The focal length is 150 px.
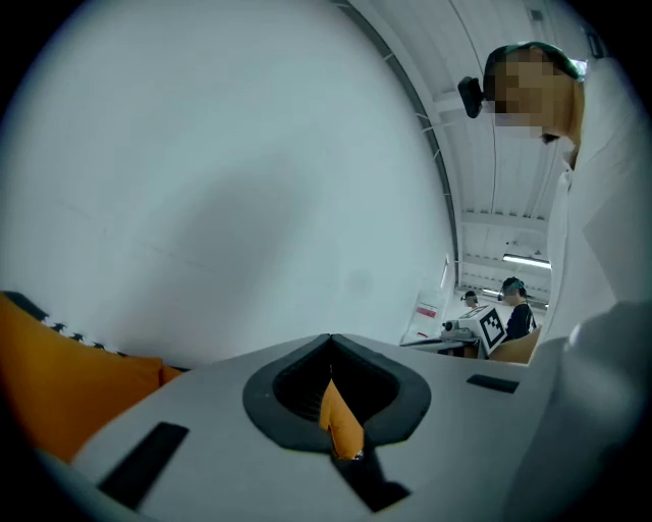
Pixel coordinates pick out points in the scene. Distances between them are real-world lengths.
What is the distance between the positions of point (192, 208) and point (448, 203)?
2859mm

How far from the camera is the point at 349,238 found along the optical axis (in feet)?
2.085

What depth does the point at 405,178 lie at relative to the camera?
92.0 centimetres

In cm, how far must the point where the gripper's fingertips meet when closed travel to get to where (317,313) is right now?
49.9

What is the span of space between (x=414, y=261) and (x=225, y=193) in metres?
1.340

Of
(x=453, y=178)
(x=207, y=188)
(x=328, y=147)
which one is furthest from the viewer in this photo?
(x=453, y=178)

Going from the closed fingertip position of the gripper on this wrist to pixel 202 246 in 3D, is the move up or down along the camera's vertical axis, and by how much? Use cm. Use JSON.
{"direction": "up", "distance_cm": 8.6}

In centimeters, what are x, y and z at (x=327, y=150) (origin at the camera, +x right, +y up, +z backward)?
(0.3, 40.6, -50.0)

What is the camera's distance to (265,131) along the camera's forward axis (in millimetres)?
347

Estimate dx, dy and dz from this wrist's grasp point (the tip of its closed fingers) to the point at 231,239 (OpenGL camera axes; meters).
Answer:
(-0.250, 0.107, -0.244)

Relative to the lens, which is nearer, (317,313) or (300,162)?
(300,162)

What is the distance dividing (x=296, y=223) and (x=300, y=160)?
207 millimetres

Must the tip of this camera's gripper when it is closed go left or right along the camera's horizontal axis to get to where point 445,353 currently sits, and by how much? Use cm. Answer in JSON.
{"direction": "right", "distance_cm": 17.2}

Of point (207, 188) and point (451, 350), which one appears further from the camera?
point (207, 188)

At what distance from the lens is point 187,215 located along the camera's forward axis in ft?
0.903

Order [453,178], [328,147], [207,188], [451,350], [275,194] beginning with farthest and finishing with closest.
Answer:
1. [453,178]
2. [328,147]
3. [275,194]
4. [207,188]
5. [451,350]

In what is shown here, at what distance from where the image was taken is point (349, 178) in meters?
0.593

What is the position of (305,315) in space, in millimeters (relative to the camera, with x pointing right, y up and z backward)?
(-80, -204, -544)

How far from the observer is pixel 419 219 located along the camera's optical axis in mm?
1175

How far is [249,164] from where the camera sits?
0.345 meters

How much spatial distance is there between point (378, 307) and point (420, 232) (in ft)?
2.620

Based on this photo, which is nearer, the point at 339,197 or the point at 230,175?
the point at 230,175

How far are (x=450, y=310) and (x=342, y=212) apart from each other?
6691mm

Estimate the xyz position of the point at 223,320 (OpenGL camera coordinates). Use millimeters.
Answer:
(-283, -167, -361)

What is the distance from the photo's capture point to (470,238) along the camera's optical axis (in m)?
2.519

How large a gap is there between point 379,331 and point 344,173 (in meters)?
0.982

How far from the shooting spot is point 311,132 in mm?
441
